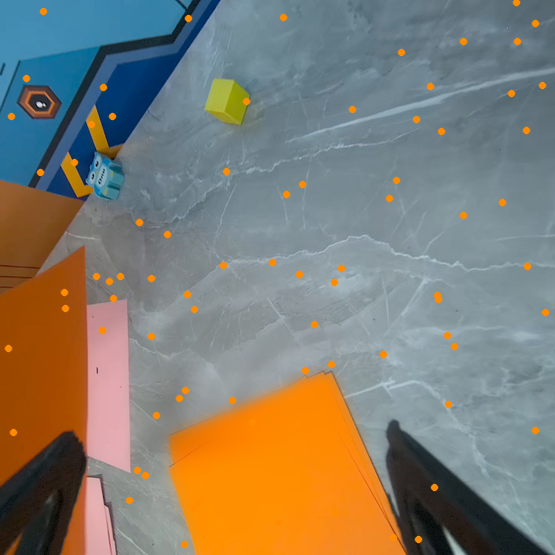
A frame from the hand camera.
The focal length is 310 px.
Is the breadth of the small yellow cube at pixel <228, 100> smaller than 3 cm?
No

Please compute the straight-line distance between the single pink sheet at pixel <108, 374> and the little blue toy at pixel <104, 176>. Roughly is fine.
27 cm

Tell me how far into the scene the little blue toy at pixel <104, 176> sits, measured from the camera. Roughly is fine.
45 cm

